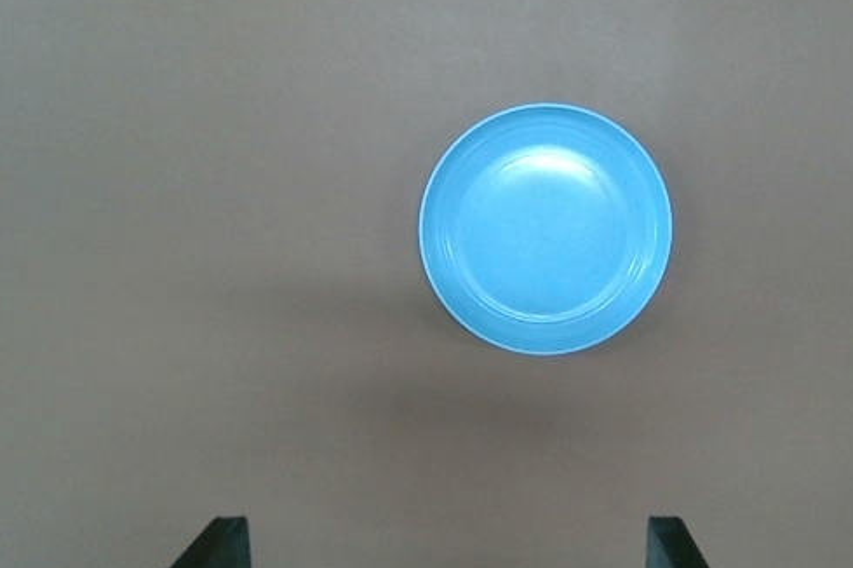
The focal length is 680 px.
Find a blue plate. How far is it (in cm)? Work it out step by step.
Pixel: (547, 215)
Endpoints: (456, 318), (634, 140)
Span in pixels = √((634 − 456)² + (318 − 140)²) = 252 px
True span ≈ 19.6 cm
Distance from the camera = focal length × true span ÷ span in pixels = 680 × 19.6 ÷ 252 = 52.9 cm
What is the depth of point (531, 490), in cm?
58.5
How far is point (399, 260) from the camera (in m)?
0.553
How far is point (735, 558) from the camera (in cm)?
59.6
